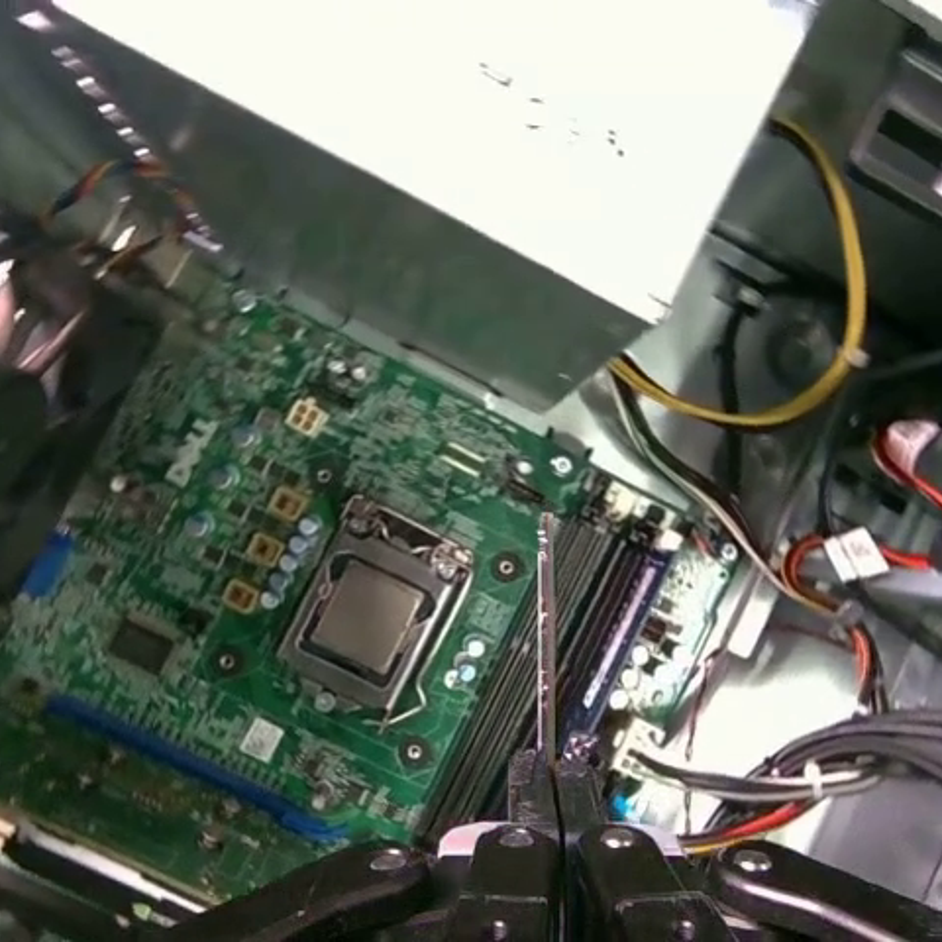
the CPU socket observed depth: 0.281 m
width of the CPU socket in scene: 0.049 m
